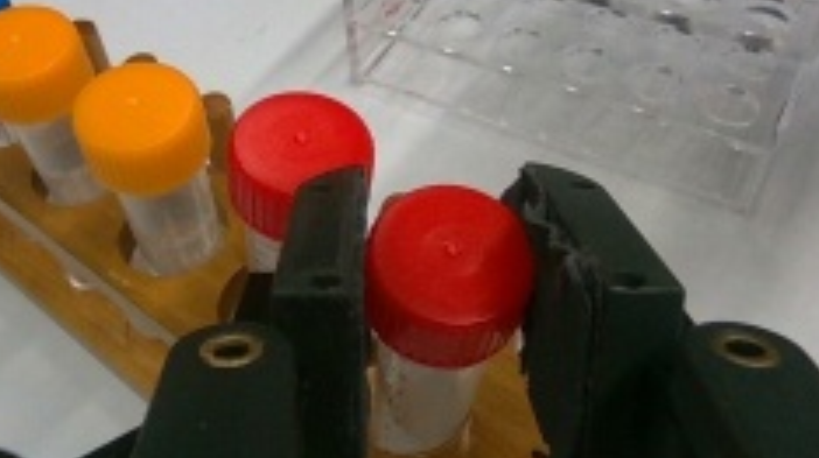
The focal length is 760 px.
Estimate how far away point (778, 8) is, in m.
0.215
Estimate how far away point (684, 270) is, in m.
0.243
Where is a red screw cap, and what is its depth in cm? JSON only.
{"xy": [449, 267], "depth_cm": 8.3}
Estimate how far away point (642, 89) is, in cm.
24.5
